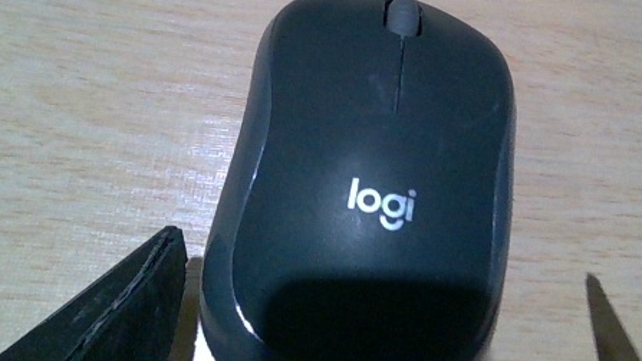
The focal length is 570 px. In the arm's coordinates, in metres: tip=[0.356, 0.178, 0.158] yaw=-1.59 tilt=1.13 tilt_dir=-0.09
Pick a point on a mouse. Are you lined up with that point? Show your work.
Mouse: pixel (355, 269)
Where the gripper would land if lowered straight down: (411, 250)
Error right in the picture ~ -0.010 m
Error up in the picture ~ -0.006 m
Picture right, in the arm's axes = (cos(yaw), sin(yaw)) = (cos(-1.59), sin(-1.59)) = (-0.019, -1.000)
Picture up, in the arm's axes = (-sin(yaw), cos(yaw)) = (1.000, -0.019)
Move = error right * picture right + error up * picture up = -0.010 * (-0.019, -1.000) + (-0.006) * (1.000, -0.019) = (-0.006, 0.010) m
Goal = tip + move = (0.356, 0.178) + (-0.006, 0.010) = (0.350, 0.188) m
Length of the move = sqrt((-0.006)**2 + 0.010**2) = 0.012 m
Lined up (within 0.02 m)? 0.012 < 0.02, so yes
